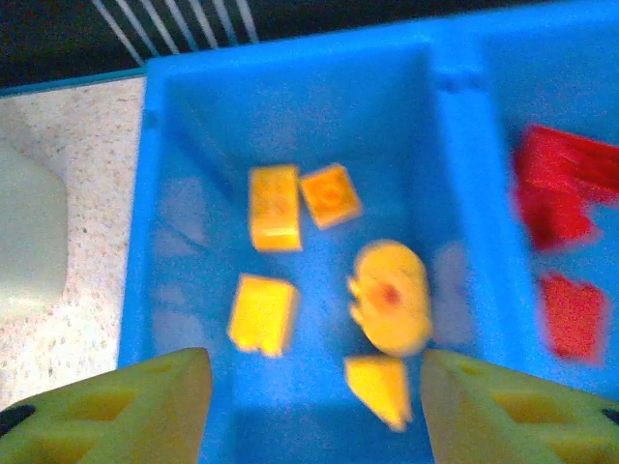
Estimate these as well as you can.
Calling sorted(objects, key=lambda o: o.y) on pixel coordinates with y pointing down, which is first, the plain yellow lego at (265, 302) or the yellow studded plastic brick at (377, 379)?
the plain yellow lego
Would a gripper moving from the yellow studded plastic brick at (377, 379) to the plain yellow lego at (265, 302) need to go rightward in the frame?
no
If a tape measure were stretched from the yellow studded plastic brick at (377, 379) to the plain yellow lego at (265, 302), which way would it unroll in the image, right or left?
left
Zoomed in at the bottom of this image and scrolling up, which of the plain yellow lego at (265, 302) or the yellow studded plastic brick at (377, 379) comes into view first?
the yellow studded plastic brick
